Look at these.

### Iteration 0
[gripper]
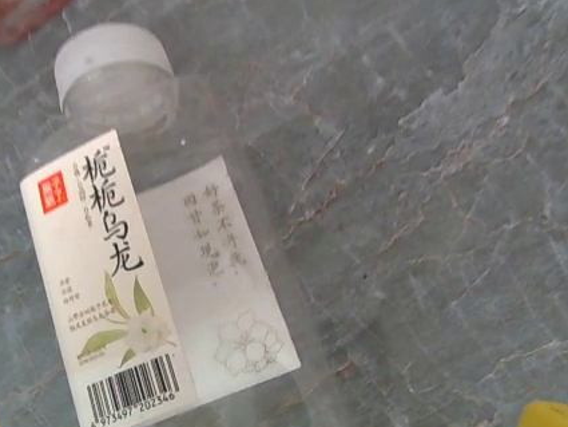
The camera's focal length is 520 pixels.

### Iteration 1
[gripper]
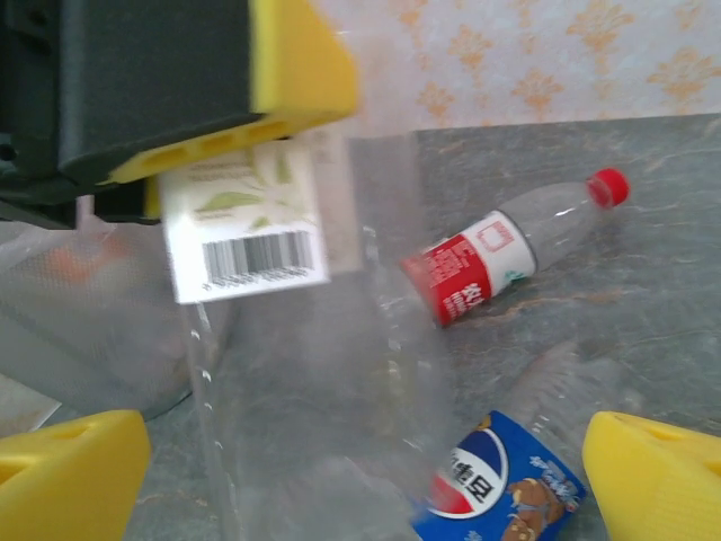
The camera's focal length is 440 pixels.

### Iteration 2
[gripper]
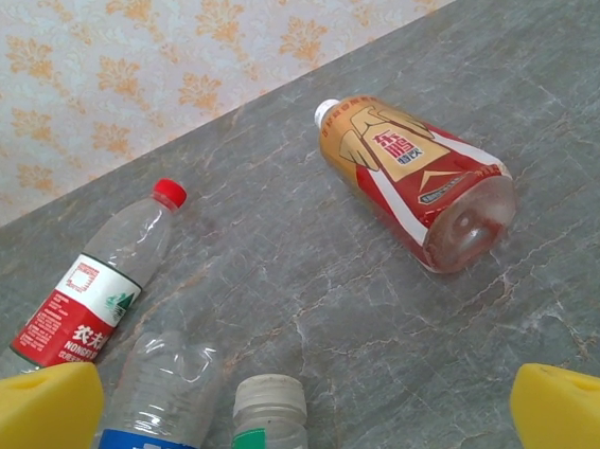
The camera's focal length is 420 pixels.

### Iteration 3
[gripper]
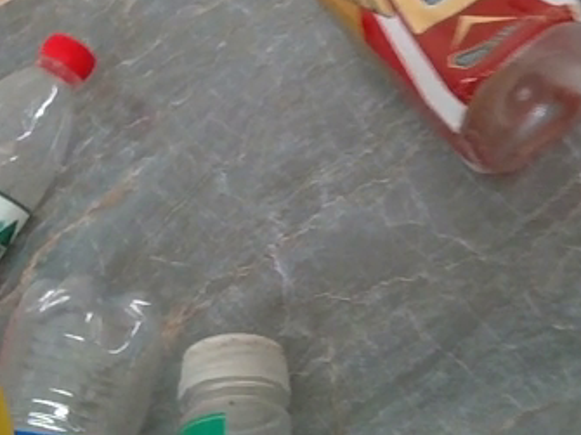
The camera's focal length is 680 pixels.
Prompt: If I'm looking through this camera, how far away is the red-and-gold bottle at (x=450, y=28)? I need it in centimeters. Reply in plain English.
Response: In camera coordinates, the red-and-gold bottle at (x=450, y=28) has a depth of 24.6 cm.

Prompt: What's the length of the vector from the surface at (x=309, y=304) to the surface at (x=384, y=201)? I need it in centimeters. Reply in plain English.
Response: The estimated distance from the surface at (x=384, y=201) to the surface at (x=309, y=304) is 5.5 cm.

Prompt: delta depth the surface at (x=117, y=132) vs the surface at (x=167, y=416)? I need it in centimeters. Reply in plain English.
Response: With the surface at (x=167, y=416) set to zero depth, the surface at (x=117, y=132) sits at 10.8 cm.

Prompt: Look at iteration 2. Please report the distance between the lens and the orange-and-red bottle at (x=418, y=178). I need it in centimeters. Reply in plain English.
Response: By my estimate, the orange-and-red bottle at (x=418, y=178) is 24.0 cm from the camera.

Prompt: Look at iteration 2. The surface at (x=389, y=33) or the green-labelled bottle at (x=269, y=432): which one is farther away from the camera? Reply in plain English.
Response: Of the surface at (x=389, y=33) and the green-labelled bottle at (x=269, y=432), the camera is farther from the surface at (x=389, y=33).

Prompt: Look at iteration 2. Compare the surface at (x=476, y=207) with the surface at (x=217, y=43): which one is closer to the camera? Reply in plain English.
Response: When the surface at (x=476, y=207) and the surface at (x=217, y=43) are compared by distance to the camera, the closer is the surface at (x=476, y=207).

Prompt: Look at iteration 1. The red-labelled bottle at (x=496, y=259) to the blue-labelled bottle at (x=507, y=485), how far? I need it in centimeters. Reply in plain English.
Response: The real-world distance between the red-labelled bottle at (x=496, y=259) and the blue-labelled bottle at (x=507, y=485) is approximately 16.5 cm.

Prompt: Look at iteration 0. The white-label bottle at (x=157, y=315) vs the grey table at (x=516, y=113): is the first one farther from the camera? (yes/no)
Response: No.

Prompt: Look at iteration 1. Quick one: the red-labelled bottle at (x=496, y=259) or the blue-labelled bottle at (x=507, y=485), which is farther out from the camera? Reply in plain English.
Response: Of the blue-labelled bottle at (x=507, y=485) and the red-labelled bottle at (x=496, y=259), the one with the larger depth is the red-labelled bottle.

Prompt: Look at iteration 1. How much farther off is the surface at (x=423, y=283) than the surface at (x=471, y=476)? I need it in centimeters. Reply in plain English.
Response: Relative to the camera, the surface at (x=423, y=283) is deeper than the surface at (x=471, y=476) by 11.4 cm.

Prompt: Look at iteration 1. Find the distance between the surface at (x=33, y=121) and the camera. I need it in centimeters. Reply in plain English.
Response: The distance between the lens and the surface at (x=33, y=121) is 8.2 cm.

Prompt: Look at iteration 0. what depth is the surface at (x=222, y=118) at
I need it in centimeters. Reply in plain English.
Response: Measured from the camera, the surface at (x=222, y=118) is 20.2 cm away.

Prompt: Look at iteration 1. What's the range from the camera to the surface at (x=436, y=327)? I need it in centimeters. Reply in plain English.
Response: The range from the camera to the surface at (x=436, y=327) is 35.2 cm.

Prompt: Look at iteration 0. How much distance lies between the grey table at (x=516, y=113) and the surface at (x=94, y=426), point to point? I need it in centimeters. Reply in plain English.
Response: The distance from the grey table at (x=516, y=113) to the surface at (x=94, y=426) is 17.0 cm.

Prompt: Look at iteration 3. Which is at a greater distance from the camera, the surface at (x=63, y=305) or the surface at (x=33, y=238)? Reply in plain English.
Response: Ranking the surface at (x=63, y=305) and the surface at (x=33, y=238) by depth, the farther comes out as the surface at (x=33, y=238).

